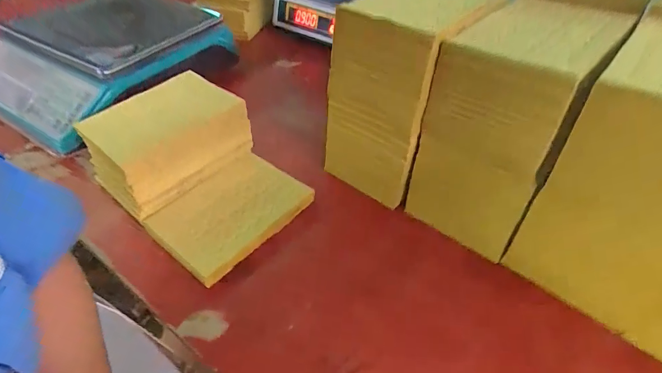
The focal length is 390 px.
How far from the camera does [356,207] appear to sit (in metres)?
0.48

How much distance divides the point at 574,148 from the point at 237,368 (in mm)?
336

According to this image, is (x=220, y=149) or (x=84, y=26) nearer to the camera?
(x=220, y=149)

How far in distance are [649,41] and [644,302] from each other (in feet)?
0.74

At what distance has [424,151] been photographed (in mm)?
420

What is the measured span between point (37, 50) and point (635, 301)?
80.2 cm

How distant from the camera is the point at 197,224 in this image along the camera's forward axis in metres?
0.44

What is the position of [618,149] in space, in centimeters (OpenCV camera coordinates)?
(22.0, -2.8, 30.2)

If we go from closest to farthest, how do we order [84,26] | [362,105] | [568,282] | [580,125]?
[580,125], [568,282], [362,105], [84,26]

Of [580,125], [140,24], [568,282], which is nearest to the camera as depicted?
[580,125]

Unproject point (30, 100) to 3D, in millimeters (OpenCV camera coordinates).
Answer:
(-428, -123, 562)

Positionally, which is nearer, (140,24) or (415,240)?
(415,240)

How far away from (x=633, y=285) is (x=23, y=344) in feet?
1.53

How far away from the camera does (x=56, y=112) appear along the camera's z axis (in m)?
0.54

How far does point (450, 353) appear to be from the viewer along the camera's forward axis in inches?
13.26

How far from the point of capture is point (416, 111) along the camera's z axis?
1.356ft

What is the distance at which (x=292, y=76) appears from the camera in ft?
2.29

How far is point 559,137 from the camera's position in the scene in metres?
0.33

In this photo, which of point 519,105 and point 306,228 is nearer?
point 519,105

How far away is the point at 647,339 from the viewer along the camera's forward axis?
13.87 inches

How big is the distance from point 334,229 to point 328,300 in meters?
0.09

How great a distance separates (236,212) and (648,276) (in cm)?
40.1

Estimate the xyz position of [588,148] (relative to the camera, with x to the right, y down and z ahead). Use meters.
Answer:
(0.205, -0.031, 0.313)
